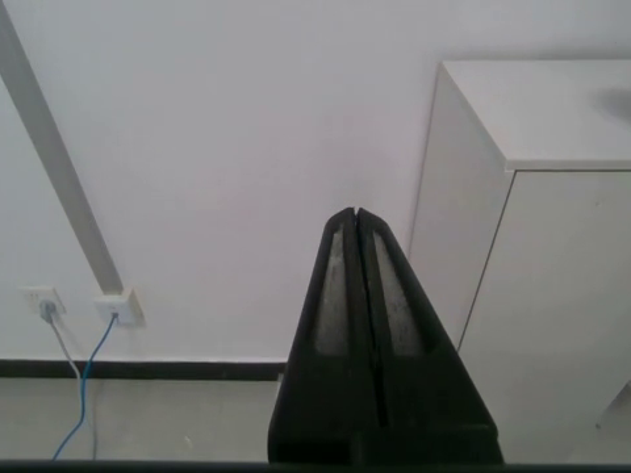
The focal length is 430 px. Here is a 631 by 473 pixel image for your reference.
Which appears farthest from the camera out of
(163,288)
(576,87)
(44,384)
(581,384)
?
(44,384)

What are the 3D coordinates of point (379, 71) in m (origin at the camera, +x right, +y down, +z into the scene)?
(0.074, -0.193, 0.502)

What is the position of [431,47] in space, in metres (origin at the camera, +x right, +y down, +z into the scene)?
(0.132, -0.215, 0.487)

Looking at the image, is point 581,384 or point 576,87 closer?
point 576,87

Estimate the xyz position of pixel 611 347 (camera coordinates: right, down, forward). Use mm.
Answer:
(311, 117, 439)

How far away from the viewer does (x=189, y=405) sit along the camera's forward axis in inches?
32.94

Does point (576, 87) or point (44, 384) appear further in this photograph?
point (44, 384)

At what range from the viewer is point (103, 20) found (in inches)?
18.35

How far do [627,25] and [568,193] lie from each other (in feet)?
1.02

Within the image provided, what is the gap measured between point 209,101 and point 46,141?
218 millimetres

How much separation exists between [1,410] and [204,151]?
2.311 feet

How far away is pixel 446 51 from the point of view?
49.0 cm

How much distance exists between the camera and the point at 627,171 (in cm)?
30.5

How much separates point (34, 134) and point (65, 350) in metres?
0.47

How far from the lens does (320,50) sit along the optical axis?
488mm

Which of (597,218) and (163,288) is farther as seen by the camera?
(163,288)

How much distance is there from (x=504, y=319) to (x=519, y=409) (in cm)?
19.2

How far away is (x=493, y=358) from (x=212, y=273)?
0.44 m

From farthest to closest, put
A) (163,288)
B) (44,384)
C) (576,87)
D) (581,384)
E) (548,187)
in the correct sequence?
1. (44,384)
2. (163,288)
3. (581,384)
4. (576,87)
5. (548,187)

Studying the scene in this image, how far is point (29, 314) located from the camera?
0.76 meters

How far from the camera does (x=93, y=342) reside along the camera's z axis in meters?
0.81

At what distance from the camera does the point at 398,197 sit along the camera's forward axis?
1.985 ft

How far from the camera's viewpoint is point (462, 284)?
414 millimetres
